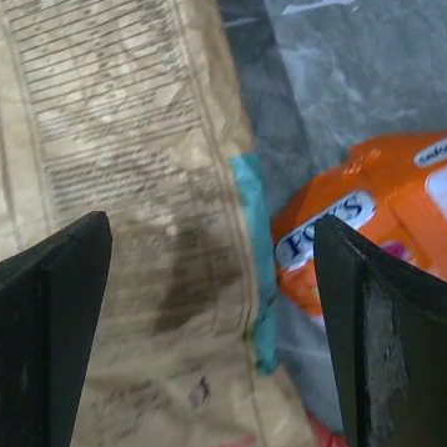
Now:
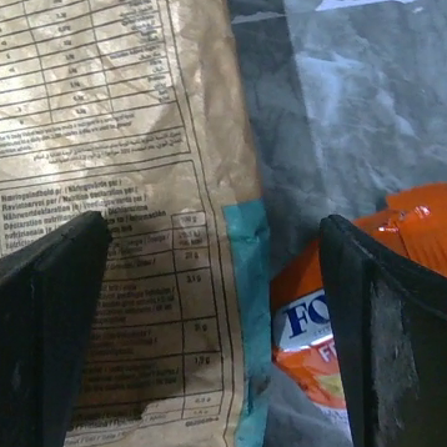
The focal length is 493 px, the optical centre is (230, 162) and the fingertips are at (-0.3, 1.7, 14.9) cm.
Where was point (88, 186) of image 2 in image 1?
[119, 156]
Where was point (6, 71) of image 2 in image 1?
[47, 72]
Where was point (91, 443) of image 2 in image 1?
[143, 352]
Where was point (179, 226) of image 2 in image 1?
[196, 179]
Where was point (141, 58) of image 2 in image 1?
[158, 48]
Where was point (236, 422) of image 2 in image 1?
[253, 328]
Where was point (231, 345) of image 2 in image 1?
[246, 268]
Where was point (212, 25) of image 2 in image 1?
[211, 18]
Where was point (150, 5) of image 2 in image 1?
[162, 7]
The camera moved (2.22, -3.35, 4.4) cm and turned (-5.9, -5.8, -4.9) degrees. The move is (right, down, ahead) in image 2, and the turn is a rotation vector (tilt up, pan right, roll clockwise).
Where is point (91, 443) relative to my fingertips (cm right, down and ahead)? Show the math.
Match in image 1: (143, 352)
Lens distortion: small
With the camera's turn undone = (143, 352) rotated by (5.9, 5.8, 4.9) degrees = (183, 288)
Disparity in y = 288 - 443 = -155 px
Pixels from centre = 288 - 162 = 126 px
Depth = (focal length * move down - pixels from centre * move ahead) / disparity = (493 * (-3.35) - 126 * 4.4) / (-155) = (-1651.55 - 554.4) / (-155) = -2205.95 / (-155) = 14.2 cm
Right of the camera = (x - centre x) * depth / focal length = (91 - 230) * 14.2 / 493 = -4.0 cm
Down from the camera = (y - centre y) * depth / focal length = (443 - 162) * 14.2 / 493 = 8.1 cm
From the fingertips = (right, down, depth) - fingertips = (-4.0, 8.1, 14.2) - (-0.3, 1.7, 14.9) = (-3.7, 6.4, -0.7) cm
Would closing now pinch that exact spot? no
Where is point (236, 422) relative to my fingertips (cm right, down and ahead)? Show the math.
Match in image 1: (253, 328)
Lens distortion: small
With the camera's turn undone = (253, 328) rotated by (5.9, 5.8, 4.9) degrees = (290, 278)
Disparity in y = 278 - 422 = -144 px
Pixels from centre = 278 - 162 = 116 px
Depth = (focal length * move down - pixels from centre * move ahead) / disparity = (493 * (-3.35) - 116 * 4.4) / (-144) = (-1651.55 - 510.4) / (-144) = -2161.95 / (-144) = 15.0 cm
Right of the camera = (x - centre x) * depth / focal length = (236 - 230) * 15.0 / 493 = 0.2 cm
Down from the camera = (y - centre y) * depth / focal length = (422 - 162) * 15.0 / 493 = 7.9 cm
From the fingertips = (right, down, depth) - fingertips = (0.2, 7.9, 15.0) - (-0.3, 1.7, 14.9) = (0.5, 6.2, 0.1) cm
Would closing now pinch that exact spot? no
